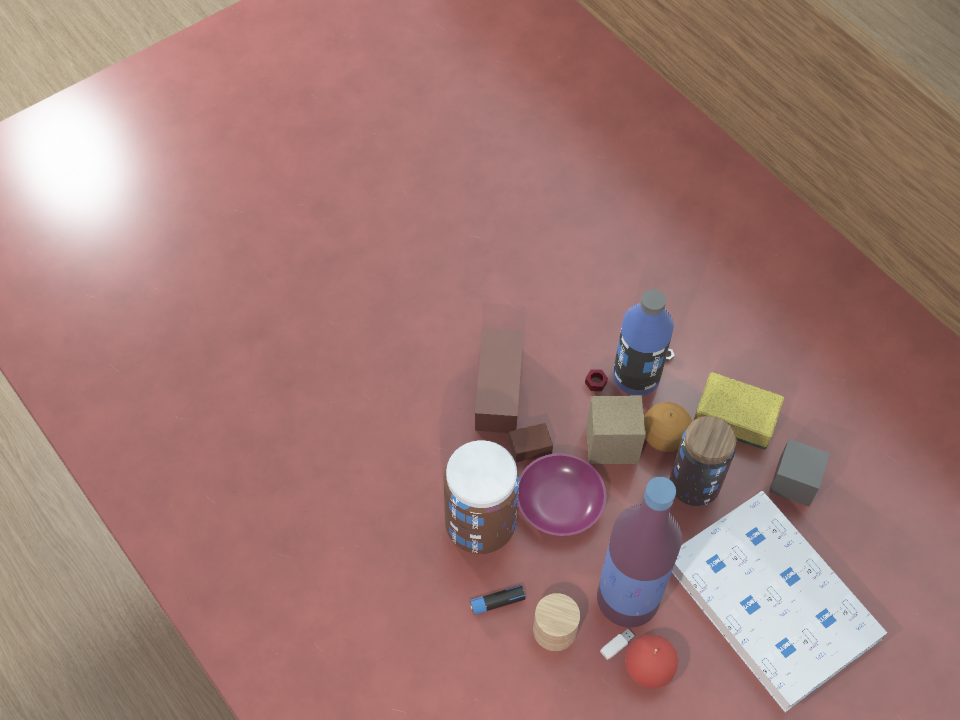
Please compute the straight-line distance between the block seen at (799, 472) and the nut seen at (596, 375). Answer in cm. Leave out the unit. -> 29
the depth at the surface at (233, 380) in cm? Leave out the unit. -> 169
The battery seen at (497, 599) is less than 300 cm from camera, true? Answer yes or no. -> yes
